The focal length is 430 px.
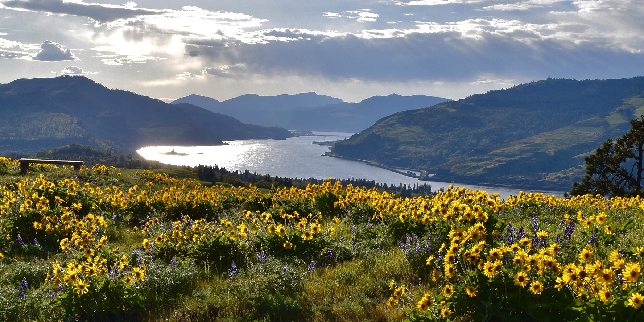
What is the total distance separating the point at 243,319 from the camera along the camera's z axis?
556 cm

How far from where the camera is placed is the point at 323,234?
342 inches

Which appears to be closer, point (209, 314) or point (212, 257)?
point (209, 314)

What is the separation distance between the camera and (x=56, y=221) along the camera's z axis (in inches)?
382

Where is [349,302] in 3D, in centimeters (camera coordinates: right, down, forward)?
(38, 194, 588)

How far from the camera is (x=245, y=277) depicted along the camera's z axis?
259 inches

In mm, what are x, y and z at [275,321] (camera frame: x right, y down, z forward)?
(-593, 2060, 5525)

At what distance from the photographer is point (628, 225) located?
23.1ft

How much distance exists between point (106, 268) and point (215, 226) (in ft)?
12.3

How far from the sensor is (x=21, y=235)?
9.78 metres

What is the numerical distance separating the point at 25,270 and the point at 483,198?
8.52m

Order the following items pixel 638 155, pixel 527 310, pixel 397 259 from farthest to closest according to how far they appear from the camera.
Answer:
1. pixel 638 155
2. pixel 397 259
3. pixel 527 310

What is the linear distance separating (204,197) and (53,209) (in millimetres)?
3904

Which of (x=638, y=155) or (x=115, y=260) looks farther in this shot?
(x=638, y=155)

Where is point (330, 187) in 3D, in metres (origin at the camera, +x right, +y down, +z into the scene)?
(0.25, 0.82, 13.18)

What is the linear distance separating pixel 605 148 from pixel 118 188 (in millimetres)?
40468

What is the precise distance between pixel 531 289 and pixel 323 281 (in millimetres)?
3402

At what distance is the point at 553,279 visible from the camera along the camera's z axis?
4.33 metres

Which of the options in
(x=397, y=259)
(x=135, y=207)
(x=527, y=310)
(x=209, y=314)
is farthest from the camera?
(x=135, y=207)

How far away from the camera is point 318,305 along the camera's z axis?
594cm

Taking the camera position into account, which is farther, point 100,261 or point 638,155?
point 638,155

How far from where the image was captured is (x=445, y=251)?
645 centimetres

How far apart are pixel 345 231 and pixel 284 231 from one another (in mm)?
2448
